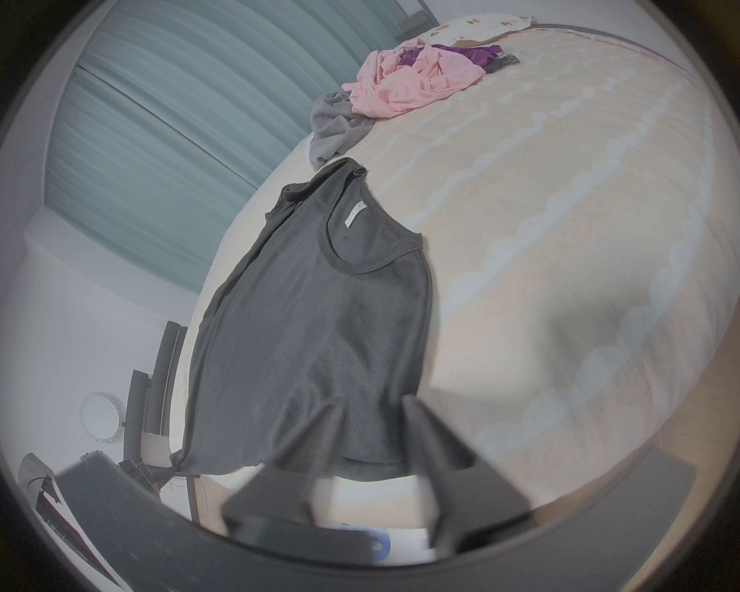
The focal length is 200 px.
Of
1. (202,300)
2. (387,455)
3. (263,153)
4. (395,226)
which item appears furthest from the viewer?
(263,153)

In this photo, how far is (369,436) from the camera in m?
0.11

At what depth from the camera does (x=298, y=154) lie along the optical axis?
72.1cm

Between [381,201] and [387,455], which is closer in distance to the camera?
[387,455]

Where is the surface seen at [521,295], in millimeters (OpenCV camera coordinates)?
(78, 0, 87)

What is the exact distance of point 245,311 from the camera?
0.29 meters

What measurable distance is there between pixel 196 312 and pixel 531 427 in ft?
3.65

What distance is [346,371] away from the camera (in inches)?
5.05

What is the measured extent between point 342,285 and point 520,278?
12.9cm

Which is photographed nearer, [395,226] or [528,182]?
[528,182]

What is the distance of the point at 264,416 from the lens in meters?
0.17

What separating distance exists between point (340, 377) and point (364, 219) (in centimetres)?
14.7

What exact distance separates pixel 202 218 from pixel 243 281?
1.76 meters

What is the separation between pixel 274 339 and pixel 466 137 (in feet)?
0.96

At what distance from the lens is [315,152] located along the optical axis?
363 mm

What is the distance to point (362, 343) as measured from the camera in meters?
0.13

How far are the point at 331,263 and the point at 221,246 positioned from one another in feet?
4.00

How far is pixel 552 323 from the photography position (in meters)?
0.07

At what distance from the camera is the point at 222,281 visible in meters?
0.53

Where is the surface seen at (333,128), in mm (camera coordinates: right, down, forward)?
(-72, -332, 320)

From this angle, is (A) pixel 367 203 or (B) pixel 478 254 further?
(A) pixel 367 203

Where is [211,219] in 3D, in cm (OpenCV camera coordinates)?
(-141.4, -69.1, 143.2)

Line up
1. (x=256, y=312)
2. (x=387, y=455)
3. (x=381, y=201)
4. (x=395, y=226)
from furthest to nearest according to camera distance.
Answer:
(x=256, y=312), (x=381, y=201), (x=395, y=226), (x=387, y=455)
